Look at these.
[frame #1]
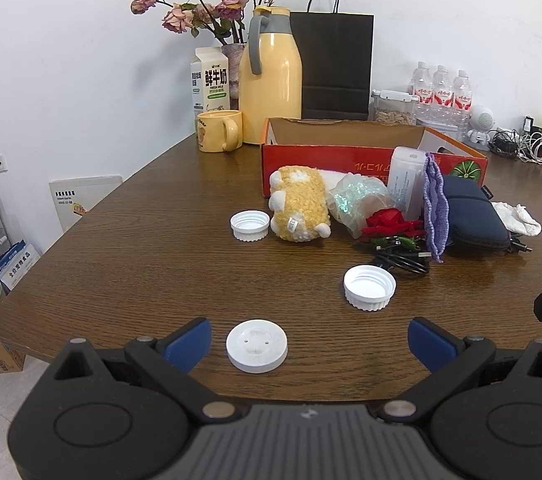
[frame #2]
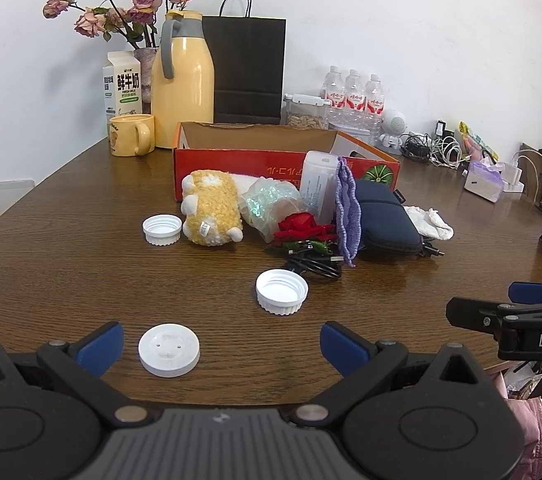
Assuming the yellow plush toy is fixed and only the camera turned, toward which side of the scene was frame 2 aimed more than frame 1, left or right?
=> right
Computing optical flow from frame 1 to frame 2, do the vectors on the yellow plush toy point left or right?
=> left
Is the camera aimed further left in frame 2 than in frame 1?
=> no
